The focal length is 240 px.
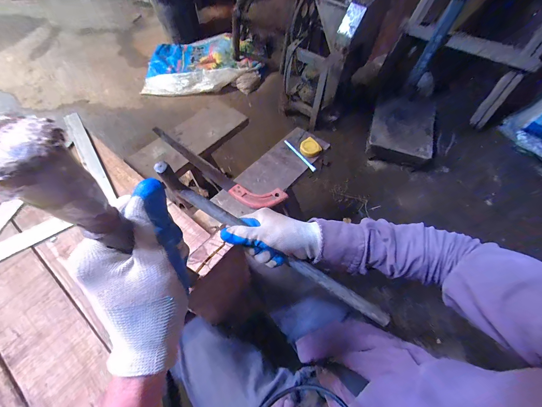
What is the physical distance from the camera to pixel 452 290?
0.998 feet

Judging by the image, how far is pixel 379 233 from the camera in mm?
357

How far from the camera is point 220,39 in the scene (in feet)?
5.802

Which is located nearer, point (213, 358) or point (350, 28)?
point (213, 358)

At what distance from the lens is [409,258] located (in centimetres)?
34.8

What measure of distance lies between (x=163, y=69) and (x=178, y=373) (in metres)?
1.777

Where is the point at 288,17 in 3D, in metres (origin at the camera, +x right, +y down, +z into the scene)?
(0.107, -1.127, 1.438)

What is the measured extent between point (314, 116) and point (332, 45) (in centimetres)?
35.0

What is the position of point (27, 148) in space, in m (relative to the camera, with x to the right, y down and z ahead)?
(-0.087, -0.020, 0.085)

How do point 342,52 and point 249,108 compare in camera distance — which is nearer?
point 342,52

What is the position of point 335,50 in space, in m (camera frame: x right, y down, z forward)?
(0.283, -0.674, 1.043)

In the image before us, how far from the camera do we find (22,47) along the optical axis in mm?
1885

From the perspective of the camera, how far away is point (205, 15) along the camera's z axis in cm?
176.3

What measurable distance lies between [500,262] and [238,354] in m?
0.454

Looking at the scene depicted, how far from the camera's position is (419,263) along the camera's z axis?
34.5 cm

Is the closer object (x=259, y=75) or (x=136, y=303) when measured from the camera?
(x=136, y=303)

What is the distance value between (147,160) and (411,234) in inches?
27.27

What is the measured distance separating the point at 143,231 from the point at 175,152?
622mm

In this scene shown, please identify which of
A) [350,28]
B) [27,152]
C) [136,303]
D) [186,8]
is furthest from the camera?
[186,8]

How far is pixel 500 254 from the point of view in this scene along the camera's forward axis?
11.50 inches

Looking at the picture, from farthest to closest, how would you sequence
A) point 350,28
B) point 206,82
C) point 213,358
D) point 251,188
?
point 206,82 > point 350,28 > point 251,188 > point 213,358

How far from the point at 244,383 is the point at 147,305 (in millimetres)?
389

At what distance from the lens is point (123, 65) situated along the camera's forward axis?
170.0 centimetres
